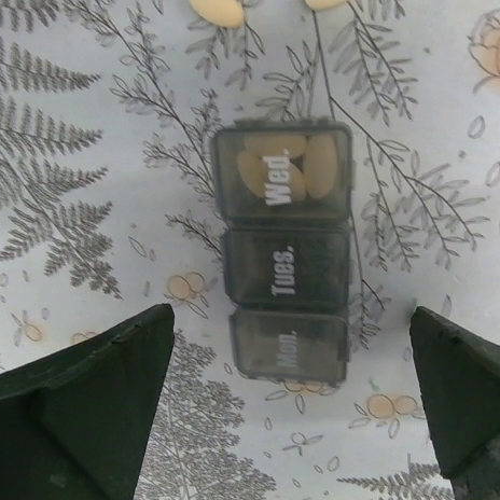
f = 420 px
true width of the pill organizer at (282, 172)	39 millimetres
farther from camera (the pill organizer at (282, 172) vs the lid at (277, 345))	the lid
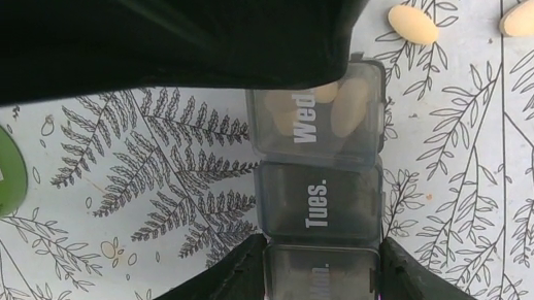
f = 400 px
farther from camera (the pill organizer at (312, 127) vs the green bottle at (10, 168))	the green bottle
